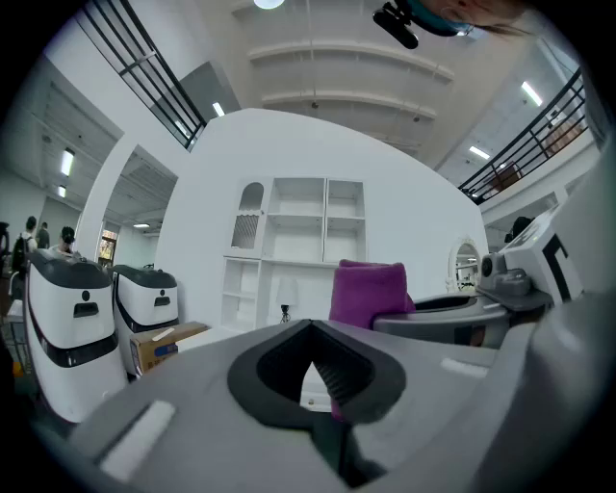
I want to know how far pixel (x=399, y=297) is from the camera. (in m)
0.11 m
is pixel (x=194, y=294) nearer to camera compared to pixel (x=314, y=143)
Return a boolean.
true
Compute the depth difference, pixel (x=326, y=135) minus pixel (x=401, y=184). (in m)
0.20 m
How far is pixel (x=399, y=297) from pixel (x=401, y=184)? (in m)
1.56 m
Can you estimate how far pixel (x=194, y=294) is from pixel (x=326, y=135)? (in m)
2.21 m
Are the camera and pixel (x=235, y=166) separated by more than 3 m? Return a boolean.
false
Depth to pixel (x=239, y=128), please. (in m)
1.62 m
